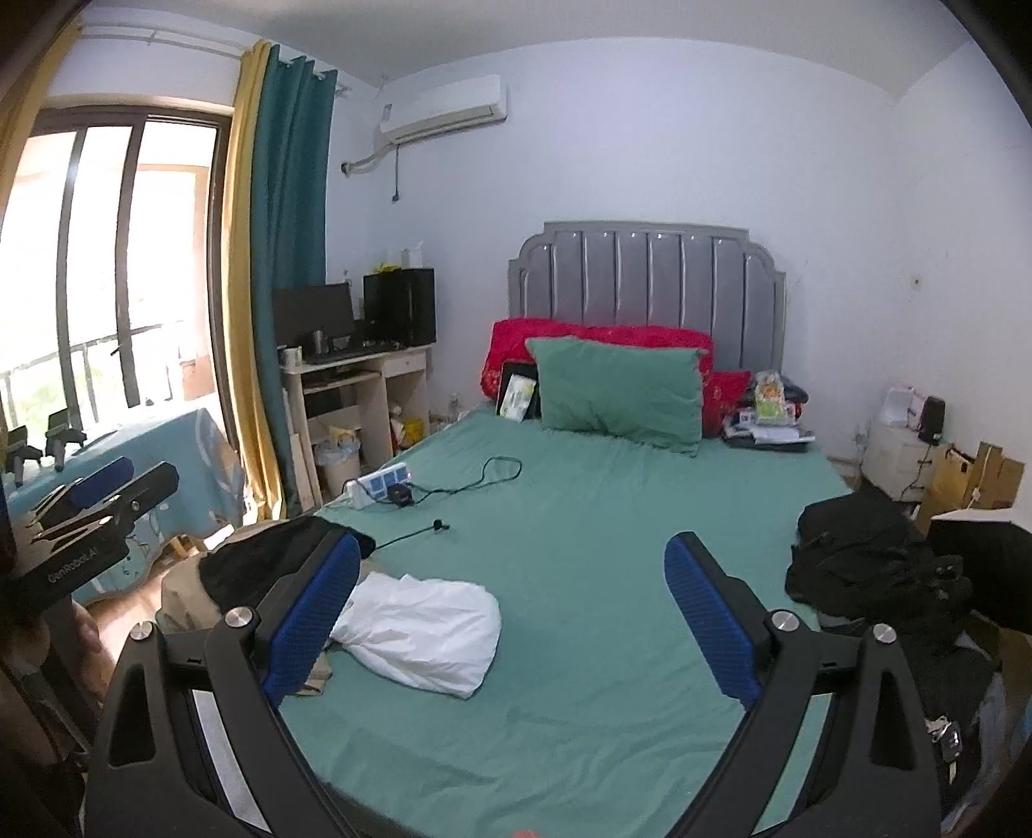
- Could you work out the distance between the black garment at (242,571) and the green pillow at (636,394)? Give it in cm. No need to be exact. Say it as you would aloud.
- One hundred twenty-six centimetres.
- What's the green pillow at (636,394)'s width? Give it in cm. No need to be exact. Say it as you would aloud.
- Thirty-two centimetres.
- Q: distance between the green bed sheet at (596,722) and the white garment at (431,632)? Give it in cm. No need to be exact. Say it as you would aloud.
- Twenty-seven centimetres.
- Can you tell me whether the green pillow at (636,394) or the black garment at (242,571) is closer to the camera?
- The black garment.
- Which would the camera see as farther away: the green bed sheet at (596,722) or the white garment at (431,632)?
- The white garment.
